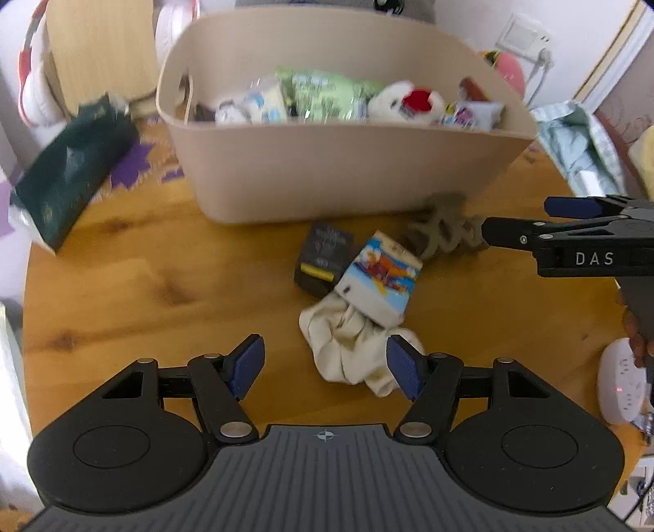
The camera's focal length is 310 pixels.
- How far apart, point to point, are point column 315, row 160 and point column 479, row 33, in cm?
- around 47.5 centimeters
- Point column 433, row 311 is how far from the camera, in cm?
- around 24.5 centimeters
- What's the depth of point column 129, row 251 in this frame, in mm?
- around 222 millimeters
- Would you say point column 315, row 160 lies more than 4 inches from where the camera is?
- yes
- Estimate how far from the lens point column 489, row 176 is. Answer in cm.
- around 23.0 centimeters
